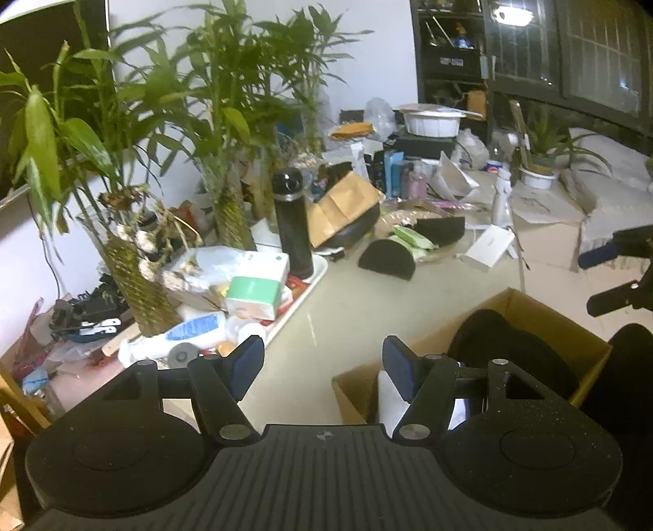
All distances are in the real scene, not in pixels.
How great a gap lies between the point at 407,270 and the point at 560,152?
1.659 meters

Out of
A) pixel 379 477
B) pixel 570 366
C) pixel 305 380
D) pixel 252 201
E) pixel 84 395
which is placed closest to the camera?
pixel 379 477

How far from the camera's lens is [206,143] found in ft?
1.721

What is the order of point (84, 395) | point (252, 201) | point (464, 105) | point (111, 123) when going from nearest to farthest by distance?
1. point (111, 123)
2. point (84, 395)
3. point (252, 201)
4. point (464, 105)

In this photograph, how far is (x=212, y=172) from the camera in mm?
563

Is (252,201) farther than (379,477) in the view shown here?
Yes

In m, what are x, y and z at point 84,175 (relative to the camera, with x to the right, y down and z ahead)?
(-0.348, -0.140, 0.320)

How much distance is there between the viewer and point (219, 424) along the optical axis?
60mm

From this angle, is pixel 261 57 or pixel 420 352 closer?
pixel 420 352

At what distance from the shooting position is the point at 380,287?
0.638 meters

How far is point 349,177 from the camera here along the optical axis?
757mm

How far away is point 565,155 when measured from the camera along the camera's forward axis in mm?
1420

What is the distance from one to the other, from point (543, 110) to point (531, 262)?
1.172 meters

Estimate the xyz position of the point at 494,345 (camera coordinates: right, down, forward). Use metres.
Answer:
(0.183, 0.079, 0.280)

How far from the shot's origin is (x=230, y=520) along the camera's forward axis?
0.034 meters

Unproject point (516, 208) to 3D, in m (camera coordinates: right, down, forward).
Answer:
(0.963, -0.315, 1.262)

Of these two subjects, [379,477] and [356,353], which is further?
[356,353]

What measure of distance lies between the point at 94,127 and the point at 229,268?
1.224 feet

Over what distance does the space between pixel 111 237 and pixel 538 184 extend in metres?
1.961

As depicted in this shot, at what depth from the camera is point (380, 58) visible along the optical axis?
4.223 ft

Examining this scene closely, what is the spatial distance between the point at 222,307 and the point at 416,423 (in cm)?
57.1

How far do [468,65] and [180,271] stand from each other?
5.060ft

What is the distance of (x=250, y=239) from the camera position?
69.3cm
